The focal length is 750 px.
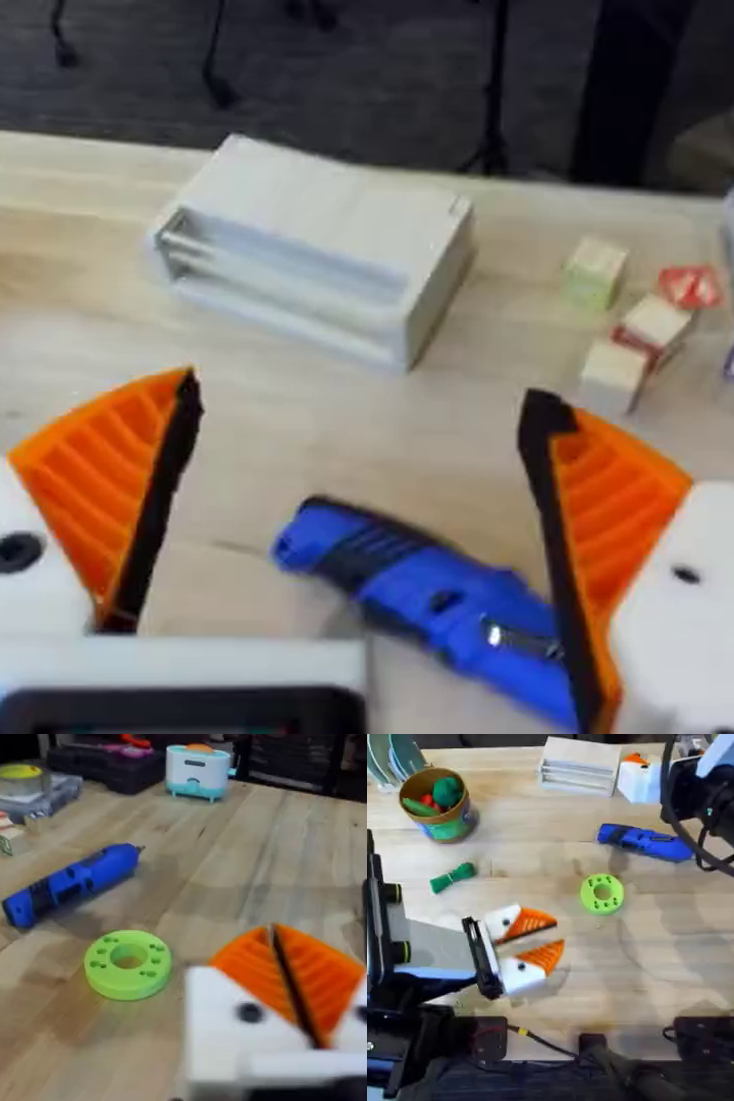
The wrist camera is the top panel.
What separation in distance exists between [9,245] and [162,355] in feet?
0.562

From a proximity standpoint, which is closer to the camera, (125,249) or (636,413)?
(636,413)

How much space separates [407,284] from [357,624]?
0.193 m

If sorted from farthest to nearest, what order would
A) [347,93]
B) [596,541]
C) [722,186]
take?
[347,93], [722,186], [596,541]

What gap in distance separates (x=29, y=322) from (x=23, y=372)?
0.134 ft

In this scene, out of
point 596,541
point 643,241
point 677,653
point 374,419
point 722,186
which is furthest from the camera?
point 722,186

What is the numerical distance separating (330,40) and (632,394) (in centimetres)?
208.3

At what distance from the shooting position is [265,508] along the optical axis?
0.418 meters

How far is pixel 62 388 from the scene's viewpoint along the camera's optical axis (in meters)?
0.473

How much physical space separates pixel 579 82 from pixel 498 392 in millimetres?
1825

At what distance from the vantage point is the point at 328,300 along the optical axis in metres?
0.479

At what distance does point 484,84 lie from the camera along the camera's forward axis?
2.048 m

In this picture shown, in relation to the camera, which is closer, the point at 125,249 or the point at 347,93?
the point at 125,249

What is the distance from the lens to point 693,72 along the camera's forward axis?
6.543 ft

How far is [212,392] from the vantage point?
465 millimetres

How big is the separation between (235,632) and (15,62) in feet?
7.963

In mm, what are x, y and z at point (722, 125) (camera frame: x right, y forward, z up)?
(805, 1711, 549)

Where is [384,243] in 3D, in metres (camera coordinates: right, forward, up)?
(0.010, 0.456, 0.076)

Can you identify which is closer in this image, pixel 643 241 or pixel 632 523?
pixel 632 523

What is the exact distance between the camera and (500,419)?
17.38 inches

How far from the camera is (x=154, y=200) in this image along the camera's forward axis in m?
0.567

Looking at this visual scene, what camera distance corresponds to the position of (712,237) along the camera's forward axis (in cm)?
51.4

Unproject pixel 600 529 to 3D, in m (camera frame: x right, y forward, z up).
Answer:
(0.045, 0.147, -0.031)
